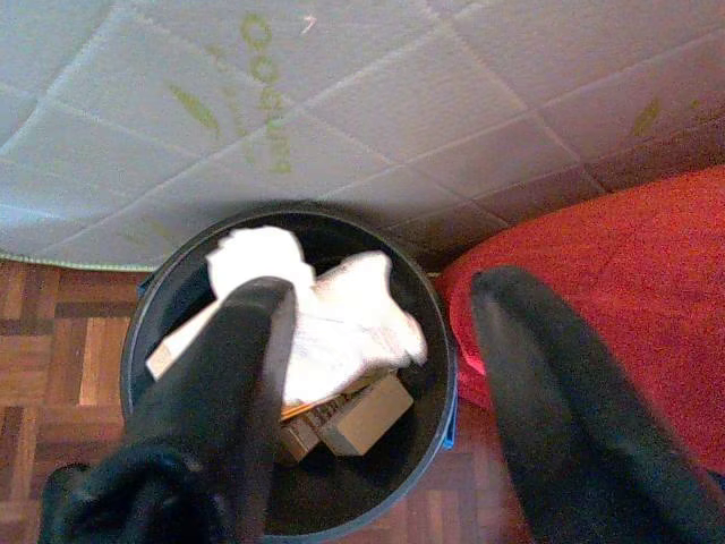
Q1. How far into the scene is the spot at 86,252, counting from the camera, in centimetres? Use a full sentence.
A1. The spot at 86,252 lies at roughly 59.9 cm from the camera.

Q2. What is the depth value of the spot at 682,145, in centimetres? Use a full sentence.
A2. From the viewpoint of this photo, the spot at 682,145 is 33.8 cm away.

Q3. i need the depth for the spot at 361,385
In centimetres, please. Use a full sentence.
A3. The estimated depth of the spot at 361,385 from the camera is 51.2 cm.

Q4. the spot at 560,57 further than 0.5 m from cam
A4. No

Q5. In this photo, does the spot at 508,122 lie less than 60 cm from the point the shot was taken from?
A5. Yes

